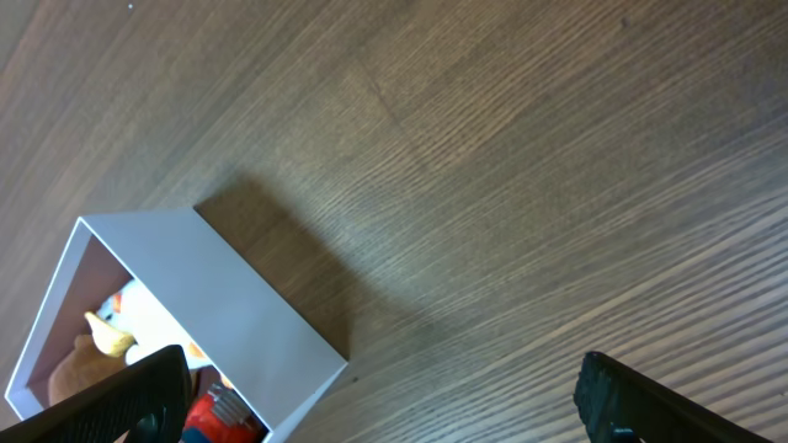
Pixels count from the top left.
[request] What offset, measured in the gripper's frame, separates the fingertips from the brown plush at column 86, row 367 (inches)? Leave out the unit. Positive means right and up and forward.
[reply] -9.5, -6.5, +6.4
